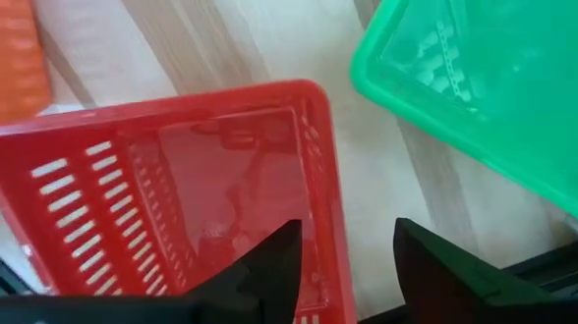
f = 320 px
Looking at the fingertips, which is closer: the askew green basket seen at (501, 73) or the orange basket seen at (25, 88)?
the askew green basket
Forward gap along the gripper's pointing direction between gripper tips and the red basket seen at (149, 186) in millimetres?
56 millimeters
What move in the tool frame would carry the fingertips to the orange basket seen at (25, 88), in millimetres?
153 millimeters to the left, 42 millimeters up and 64 millimeters forward
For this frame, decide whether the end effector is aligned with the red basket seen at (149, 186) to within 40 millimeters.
no
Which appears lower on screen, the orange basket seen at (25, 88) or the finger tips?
the finger tips
